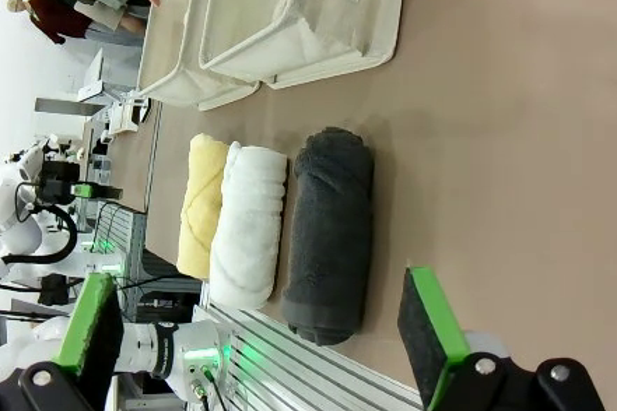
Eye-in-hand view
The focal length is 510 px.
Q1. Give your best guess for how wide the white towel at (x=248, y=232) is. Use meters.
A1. 0.078

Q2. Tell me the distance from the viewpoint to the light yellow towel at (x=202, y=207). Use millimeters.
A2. 771

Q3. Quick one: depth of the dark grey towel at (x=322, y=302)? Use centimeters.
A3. 46.1

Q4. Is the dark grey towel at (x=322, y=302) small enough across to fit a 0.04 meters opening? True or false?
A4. False

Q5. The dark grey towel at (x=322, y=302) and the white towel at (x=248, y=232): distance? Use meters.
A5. 0.185

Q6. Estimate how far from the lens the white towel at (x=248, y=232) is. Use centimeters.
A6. 62.4

